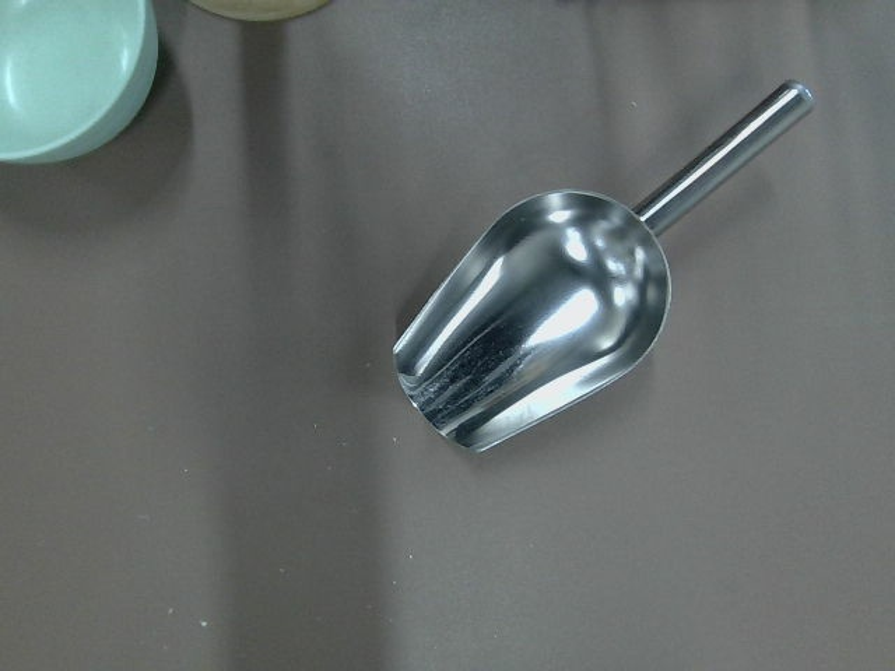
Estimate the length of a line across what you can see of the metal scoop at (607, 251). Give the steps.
Actual size ≈ 21.0 cm
Edges: (433, 426), (735, 123)
Apparent size = √((735 - 433)² + (426 - 123)²) = 428 px
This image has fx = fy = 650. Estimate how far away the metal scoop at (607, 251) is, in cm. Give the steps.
Depth = focal length · actual size / apparent size = 650 · 21.0 / 428 = 31.9 cm
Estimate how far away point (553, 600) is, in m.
0.344
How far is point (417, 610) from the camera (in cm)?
34.6
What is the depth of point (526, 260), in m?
0.328
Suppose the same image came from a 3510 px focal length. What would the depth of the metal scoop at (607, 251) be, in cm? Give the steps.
Depth = focal length · actual size / apparent size = 3510 · 21.0 / 428 = 172.2 cm
